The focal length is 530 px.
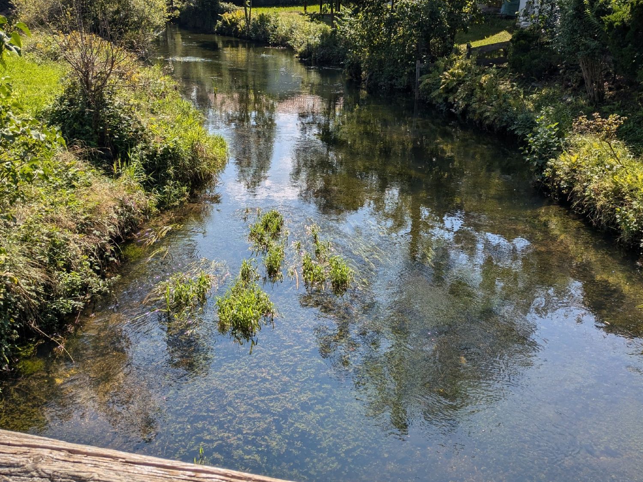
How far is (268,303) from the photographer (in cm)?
826

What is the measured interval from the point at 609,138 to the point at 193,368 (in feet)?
35.5

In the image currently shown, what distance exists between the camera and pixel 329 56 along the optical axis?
32.5m

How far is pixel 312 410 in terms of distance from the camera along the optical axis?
6.29m

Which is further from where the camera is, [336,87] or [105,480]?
[336,87]

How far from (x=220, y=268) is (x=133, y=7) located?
18258 millimetres

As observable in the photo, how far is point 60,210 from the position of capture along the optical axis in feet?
27.2

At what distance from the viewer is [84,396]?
248 inches

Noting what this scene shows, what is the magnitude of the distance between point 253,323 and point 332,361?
4.43 ft

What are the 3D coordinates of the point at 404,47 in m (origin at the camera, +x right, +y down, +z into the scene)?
(3.62, -8.40, 23.08)

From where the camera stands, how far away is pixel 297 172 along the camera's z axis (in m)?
14.6

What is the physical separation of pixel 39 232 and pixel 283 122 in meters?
13.1

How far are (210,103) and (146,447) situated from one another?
17699 mm

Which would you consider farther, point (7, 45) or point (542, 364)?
point (542, 364)

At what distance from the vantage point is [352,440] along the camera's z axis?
19.3 feet

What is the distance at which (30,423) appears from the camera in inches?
231

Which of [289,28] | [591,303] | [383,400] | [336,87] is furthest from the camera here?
[289,28]

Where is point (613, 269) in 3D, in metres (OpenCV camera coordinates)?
(5.37, 0.53, 9.79)

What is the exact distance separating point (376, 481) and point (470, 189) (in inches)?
390

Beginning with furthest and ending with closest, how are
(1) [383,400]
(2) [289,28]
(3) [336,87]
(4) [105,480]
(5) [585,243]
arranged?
1. (2) [289,28]
2. (3) [336,87]
3. (5) [585,243]
4. (1) [383,400]
5. (4) [105,480]

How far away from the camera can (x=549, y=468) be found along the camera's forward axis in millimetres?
5574

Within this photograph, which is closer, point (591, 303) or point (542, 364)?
point (542, 364)

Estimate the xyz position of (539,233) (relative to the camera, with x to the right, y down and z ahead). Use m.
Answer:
(4.61, -0.15, 11.25)
